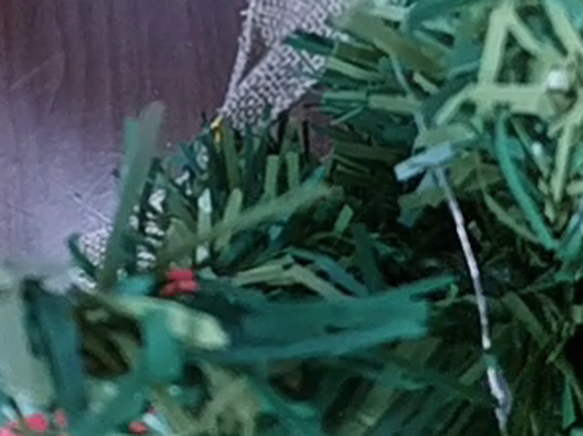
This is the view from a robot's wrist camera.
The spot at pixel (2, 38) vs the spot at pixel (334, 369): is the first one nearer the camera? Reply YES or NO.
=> NO
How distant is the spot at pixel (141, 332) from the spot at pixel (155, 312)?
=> 0.3 cm
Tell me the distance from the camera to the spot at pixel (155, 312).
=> 6.3 cm
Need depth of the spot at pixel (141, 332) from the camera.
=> 6.4 cm
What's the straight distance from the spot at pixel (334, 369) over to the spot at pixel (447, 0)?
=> 4.3 cm
